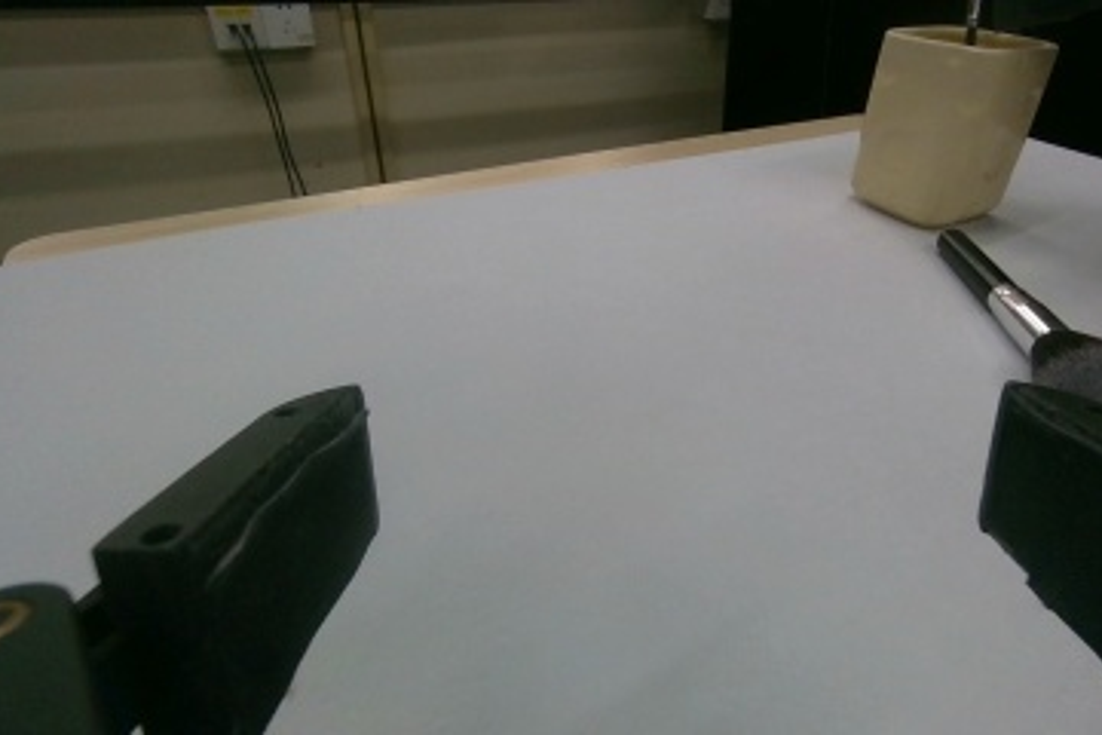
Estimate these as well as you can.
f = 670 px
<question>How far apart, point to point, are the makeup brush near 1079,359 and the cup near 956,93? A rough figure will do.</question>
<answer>About 19 centimeters, straight-line.</answer>
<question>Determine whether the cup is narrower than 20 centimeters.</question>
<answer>yes</answer>
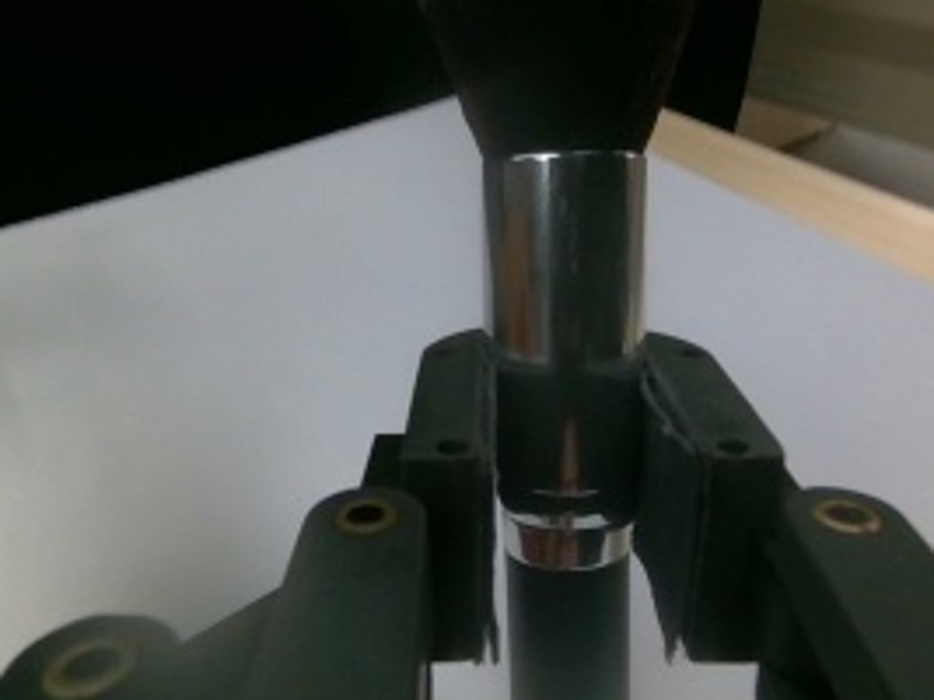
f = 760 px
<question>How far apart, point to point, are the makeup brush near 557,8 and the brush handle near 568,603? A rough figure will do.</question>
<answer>About 7 centimeters, straight-line.</answer>
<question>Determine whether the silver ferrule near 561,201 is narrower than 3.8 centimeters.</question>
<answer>yes</answer>
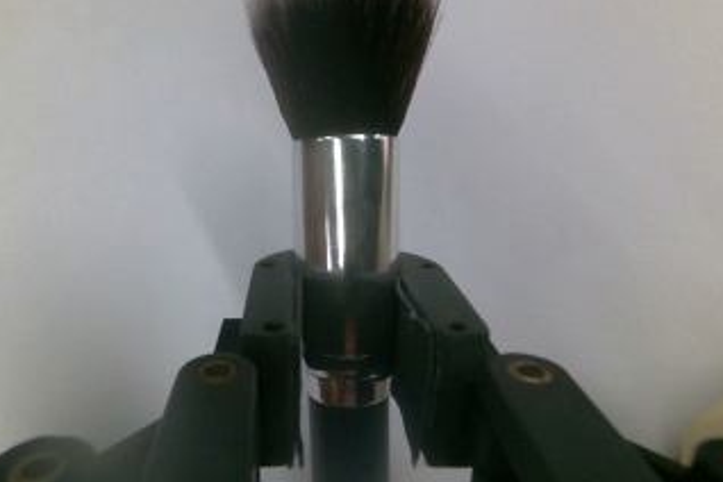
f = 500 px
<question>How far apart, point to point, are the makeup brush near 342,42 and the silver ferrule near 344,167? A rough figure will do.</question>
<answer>About 2 centimeters, straight-line.</answer>
